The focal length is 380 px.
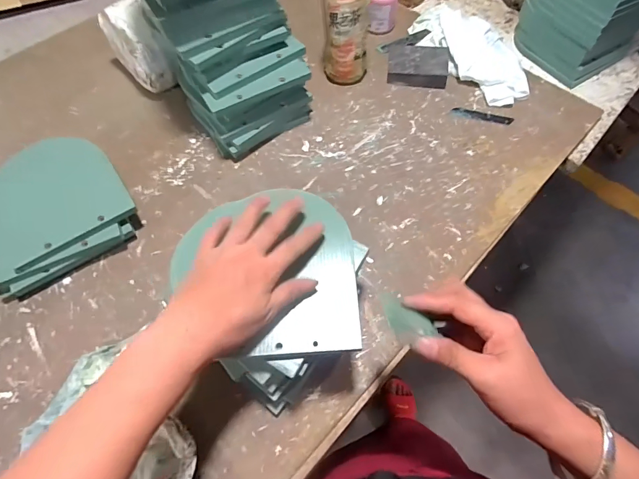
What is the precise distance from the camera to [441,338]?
0.29 m

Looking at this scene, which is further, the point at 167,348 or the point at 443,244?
the point at 443,244

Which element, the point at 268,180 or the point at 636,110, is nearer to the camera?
the point at 268,180

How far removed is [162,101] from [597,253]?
1.74 metres

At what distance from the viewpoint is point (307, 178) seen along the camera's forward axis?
1.812ft

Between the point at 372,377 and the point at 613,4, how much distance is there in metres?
0.64

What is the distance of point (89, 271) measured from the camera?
19.71 inches

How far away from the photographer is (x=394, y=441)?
628mm

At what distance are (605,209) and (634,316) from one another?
46.5cm

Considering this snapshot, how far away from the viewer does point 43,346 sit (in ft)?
1.51

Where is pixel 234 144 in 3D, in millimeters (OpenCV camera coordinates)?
(-122, -138, 546)

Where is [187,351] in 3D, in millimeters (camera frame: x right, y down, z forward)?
(-92, 78, 270)

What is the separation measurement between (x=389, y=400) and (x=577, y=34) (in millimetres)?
1081

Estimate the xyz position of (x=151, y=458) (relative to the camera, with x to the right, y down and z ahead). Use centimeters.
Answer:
(-15.0, 19.6, 35.1)

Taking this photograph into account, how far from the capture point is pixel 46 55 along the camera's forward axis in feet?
2.25

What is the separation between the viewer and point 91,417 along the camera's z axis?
230mm

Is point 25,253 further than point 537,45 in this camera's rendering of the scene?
No

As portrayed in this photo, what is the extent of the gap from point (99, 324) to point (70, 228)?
0.401 feet

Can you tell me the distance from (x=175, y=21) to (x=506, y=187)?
0.49m

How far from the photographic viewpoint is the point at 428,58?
0.63 metres

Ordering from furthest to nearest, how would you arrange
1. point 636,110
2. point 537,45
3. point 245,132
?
point 636,110 → point 537,45 → point 245,132

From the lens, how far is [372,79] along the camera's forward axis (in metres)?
0.64

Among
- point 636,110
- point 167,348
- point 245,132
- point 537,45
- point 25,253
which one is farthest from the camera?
point 636,110
